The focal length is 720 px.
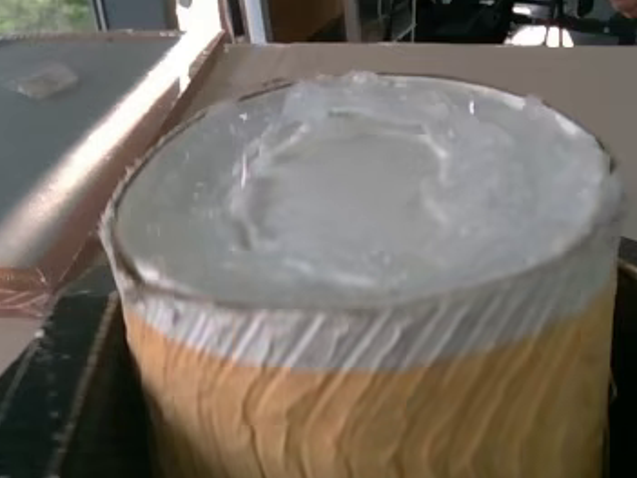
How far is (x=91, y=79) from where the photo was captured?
524 millimetres

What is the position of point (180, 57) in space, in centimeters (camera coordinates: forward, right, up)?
(55.4, -10.8, 14.2)

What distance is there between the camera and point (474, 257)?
6.1 centimetres

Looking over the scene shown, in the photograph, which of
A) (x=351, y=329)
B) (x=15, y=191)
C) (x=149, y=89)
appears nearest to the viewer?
(x=351, y=329)

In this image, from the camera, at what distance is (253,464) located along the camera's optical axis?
0.062 m

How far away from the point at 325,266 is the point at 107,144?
0.398 meters

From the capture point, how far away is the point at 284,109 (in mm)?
90

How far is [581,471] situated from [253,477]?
3.0 cm

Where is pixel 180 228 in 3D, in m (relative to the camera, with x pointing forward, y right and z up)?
(0.070, -0.013, 0.001)

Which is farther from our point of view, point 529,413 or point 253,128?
point 253,128

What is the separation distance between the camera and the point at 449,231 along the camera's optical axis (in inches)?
2.56

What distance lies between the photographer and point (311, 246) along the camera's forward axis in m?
0.065

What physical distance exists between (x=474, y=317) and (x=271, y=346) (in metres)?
0.016

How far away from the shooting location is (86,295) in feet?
0.256

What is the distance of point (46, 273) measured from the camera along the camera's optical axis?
322mm

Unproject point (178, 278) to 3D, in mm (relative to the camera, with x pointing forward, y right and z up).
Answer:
(63, -12, -3)

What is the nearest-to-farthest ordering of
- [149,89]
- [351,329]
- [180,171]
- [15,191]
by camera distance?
[351,329] < [180,171] < [15,191] < [149,89]

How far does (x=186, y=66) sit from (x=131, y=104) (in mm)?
74

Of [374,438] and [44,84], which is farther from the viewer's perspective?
[44,84]

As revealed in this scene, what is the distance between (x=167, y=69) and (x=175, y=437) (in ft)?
1.633

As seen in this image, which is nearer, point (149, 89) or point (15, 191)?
point (15, 191)

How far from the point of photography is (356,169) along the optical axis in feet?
0.257
